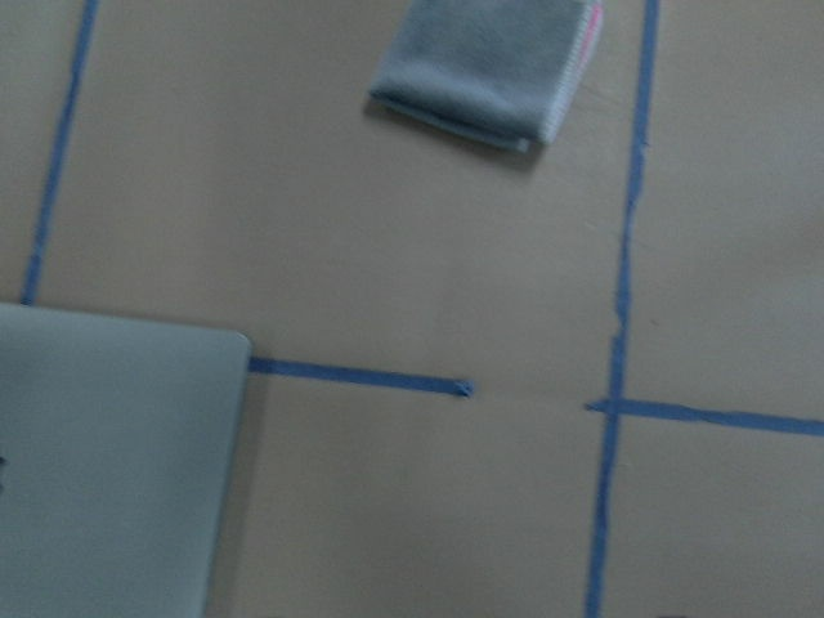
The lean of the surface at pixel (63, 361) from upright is 89 degrees.
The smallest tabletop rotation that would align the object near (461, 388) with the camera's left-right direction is 7 degrees.
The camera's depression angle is 82 degrees.
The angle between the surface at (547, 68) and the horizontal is 6 degrees.
